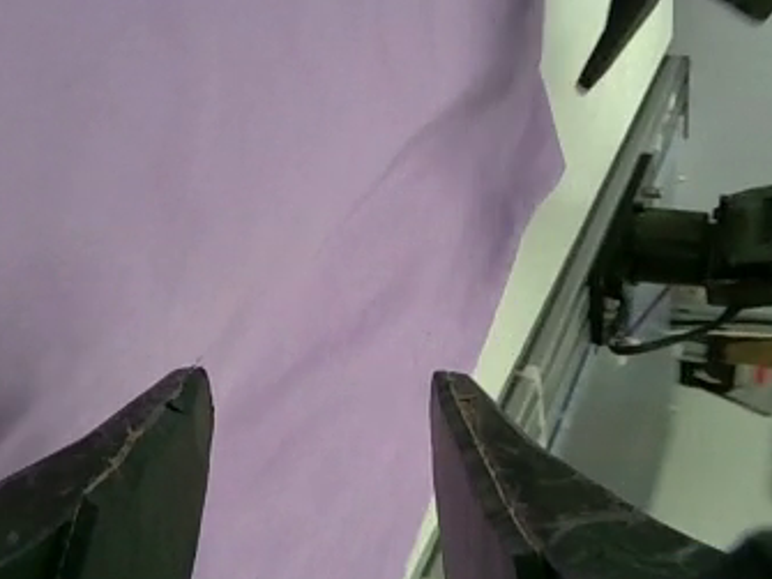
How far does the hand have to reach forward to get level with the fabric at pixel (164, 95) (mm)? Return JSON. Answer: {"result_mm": 86}
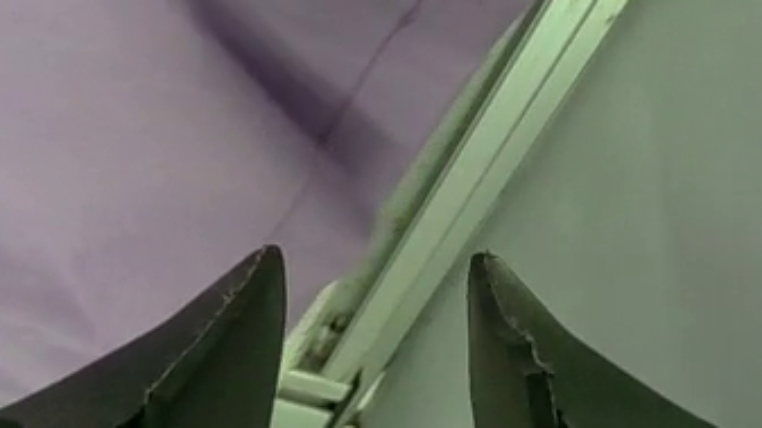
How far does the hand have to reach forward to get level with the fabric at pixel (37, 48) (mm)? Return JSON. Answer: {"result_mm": 56}
